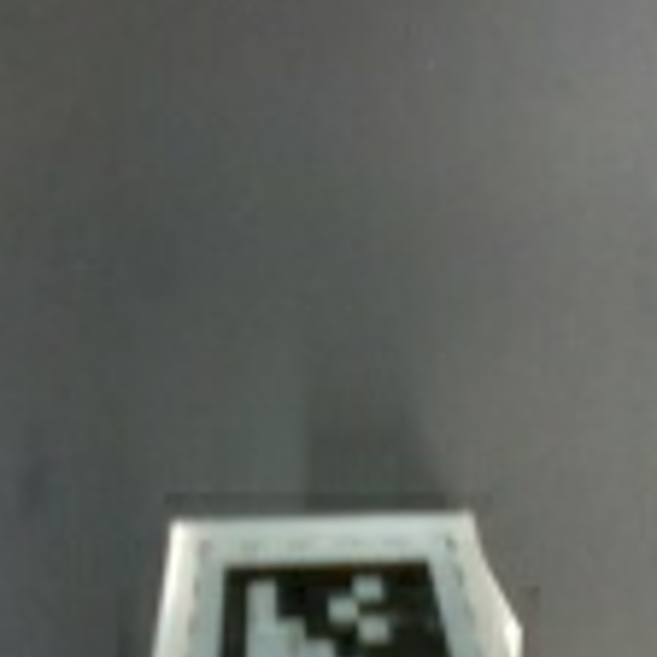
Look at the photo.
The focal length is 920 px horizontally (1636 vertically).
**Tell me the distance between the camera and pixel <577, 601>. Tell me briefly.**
Pixel <577, 601> sits 223 mm from the camera.

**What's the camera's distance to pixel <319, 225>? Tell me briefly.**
Pixel <319, 225> has a depth from the camera of 204 mm.

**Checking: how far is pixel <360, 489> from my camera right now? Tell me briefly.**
The image puts pixel <360, 489> at a depth of 212 mm.

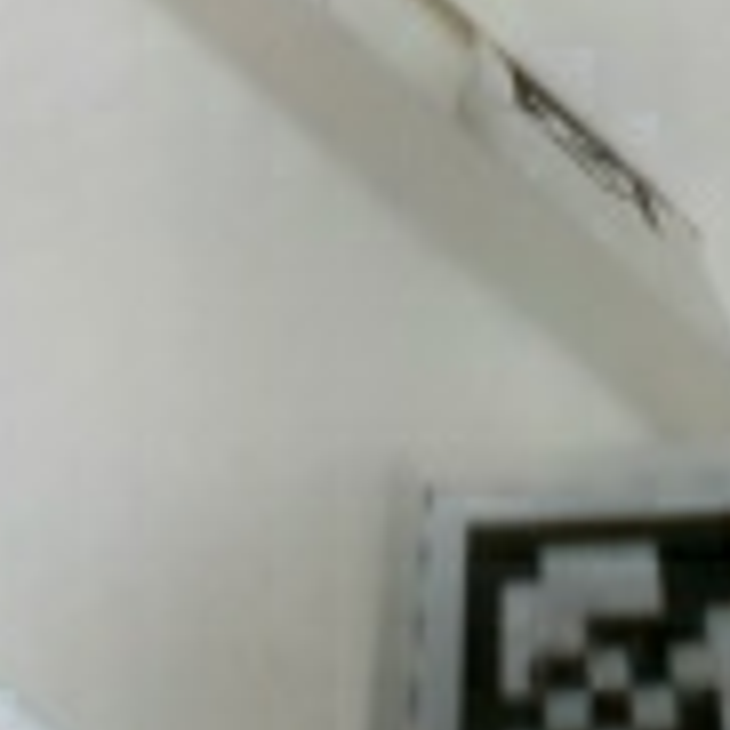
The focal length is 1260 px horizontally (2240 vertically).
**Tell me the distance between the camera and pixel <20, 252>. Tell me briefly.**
Pixel <20, 252> sits 94 mm from the camera.

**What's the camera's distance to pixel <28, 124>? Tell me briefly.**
Pixel <28, 124> has a depth from the camera of 92 mm.

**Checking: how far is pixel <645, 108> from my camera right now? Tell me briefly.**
The image puts pixel <645, 108> at a depth of 165 mm.

